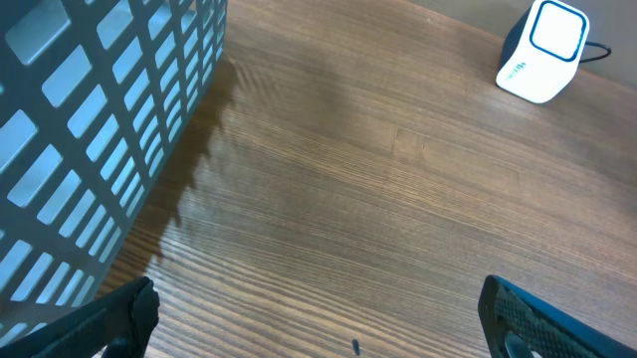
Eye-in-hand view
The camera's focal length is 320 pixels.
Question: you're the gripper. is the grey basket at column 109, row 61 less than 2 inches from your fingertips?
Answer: no

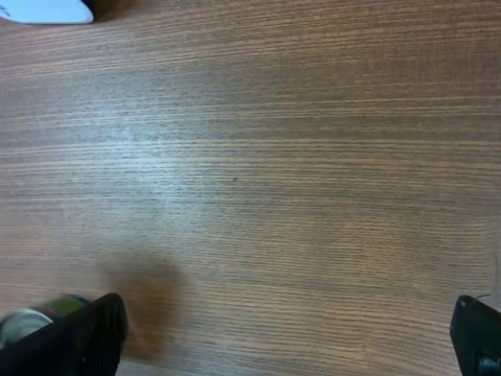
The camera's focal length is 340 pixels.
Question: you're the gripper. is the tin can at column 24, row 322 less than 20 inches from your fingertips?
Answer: yes

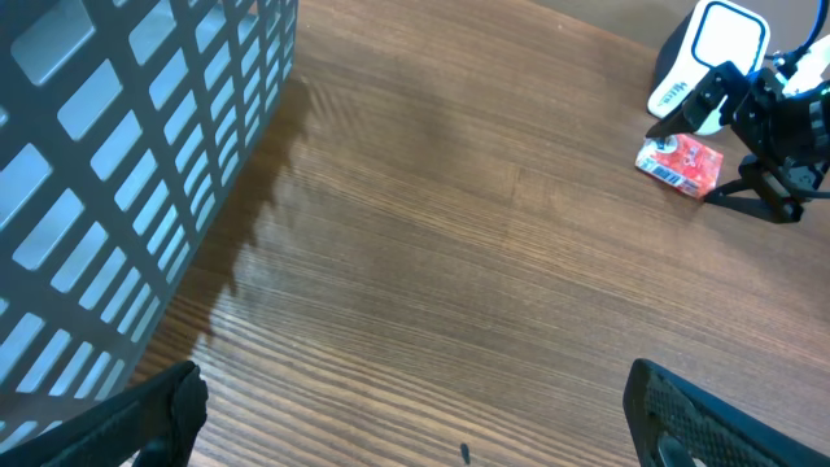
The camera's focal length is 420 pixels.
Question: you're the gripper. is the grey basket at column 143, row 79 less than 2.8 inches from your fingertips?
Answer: no

